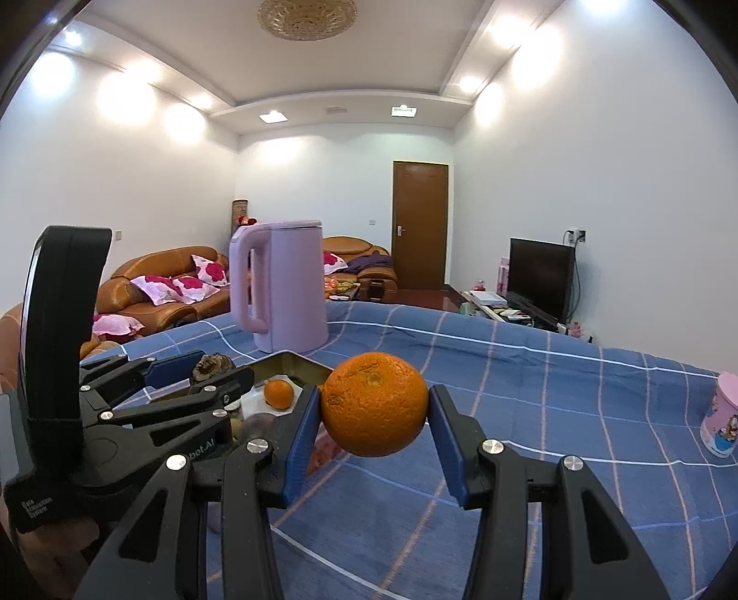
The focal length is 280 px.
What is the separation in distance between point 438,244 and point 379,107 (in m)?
2.298

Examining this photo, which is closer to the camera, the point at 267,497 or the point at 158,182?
the point at 267,497

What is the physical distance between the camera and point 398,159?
388.5 cm

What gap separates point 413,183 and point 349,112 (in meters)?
1.492

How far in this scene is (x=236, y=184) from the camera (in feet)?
12.915

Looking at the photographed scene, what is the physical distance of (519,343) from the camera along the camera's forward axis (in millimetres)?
372

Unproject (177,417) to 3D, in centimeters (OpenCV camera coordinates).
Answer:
(-9.3, 4.8, 10.6)

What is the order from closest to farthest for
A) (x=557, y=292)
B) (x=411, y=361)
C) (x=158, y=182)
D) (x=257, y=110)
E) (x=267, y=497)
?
(x=267, y=497) < (x=411, y=361) < (x=557, y=292) < (x=158, y=182) < (x=257, y=110)

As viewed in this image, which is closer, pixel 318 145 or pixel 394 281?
pixel 394 281

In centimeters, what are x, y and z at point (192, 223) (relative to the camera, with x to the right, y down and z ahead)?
(-232.4, -121.9, 298.3)

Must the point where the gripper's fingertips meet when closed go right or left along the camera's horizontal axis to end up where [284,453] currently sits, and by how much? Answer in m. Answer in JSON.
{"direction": "left", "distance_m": 0.027}

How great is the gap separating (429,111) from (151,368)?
171.96 inches

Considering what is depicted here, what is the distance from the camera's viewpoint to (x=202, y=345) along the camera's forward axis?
418 millimetres

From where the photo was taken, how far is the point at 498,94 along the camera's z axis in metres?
1.980

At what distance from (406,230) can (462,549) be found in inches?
171.16

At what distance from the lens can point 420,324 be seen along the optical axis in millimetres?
452

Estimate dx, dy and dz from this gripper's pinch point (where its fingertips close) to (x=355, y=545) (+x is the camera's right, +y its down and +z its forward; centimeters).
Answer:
(-1.2, 11.9, 1.8)

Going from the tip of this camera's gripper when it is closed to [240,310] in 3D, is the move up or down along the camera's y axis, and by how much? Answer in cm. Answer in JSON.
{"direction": "up", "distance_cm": 4.7}

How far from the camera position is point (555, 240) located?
61.95 inches

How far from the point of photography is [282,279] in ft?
1.361

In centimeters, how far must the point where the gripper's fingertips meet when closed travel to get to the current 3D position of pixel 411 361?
29.3

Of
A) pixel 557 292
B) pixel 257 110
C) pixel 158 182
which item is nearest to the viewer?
pixel 557 292

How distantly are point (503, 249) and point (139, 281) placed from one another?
10.652 feet

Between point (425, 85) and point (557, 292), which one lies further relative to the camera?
point (425, 85)

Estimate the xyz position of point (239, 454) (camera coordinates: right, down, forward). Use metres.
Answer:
(-0.038, 0.039, 0.068)

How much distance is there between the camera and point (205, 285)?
2319mm

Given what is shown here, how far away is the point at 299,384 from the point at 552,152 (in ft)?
6.922
